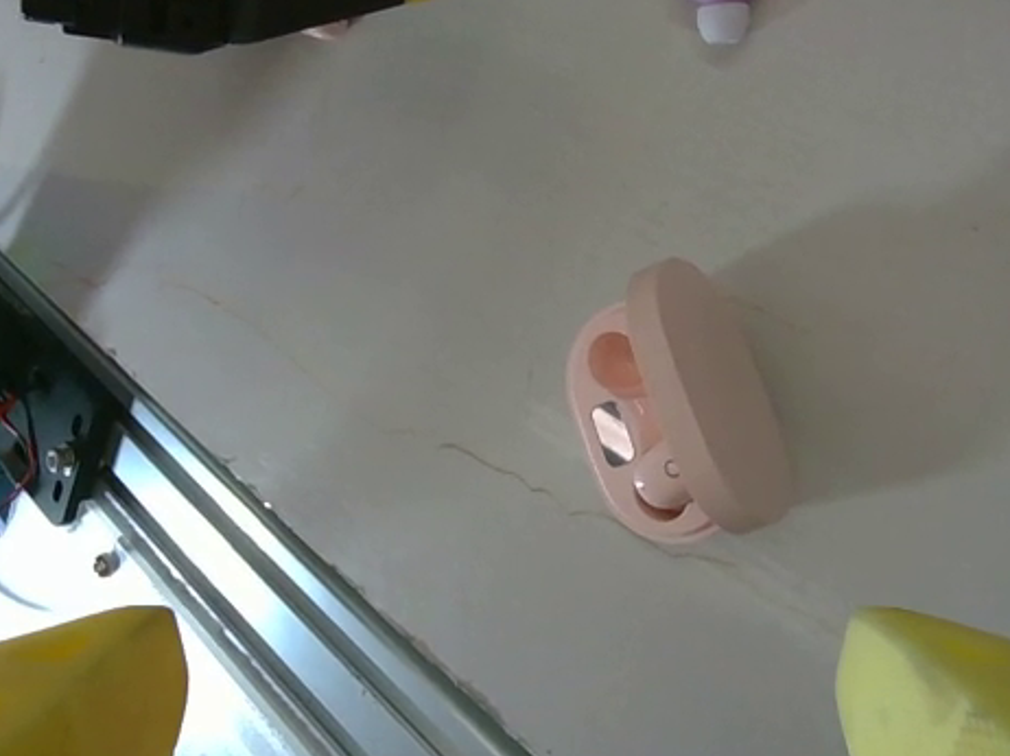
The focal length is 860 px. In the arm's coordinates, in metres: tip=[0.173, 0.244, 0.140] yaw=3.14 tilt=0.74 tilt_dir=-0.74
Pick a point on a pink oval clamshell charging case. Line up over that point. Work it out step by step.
Pink oval clamshell charging case: pixel (676, 398)
Going straight down, the gripper lands at: (769, 516)
Error right in the picture ≈ -0.013 m
Error up in the picture ≈ 0.023 m
Picture right, in the arm's axes = (cos(yaw), sin(yaw)) = (cos(3.14), sin(3.14)) = (-1.000, 0.002)
Picture up, in the arm's axes = (-sin(yaw), cos(yaw)) = (-0.002, -1.000)
Move = error right · picture right + error up · picture up = -0.013 · (-1.000, 0.002) + 0.023 · (-0.002, -1.000) = (0.013, -0.023) m
Goal = tip + move = (0.173, 0.244) + (0.013, -0.023) = (0.186, 0.221) m
Length of the move = √(0.013² + (-0.023)²) = 0.026 m
Lined up to begin with (within 0.02 m)? 0.026 ≥ 0.02, so no
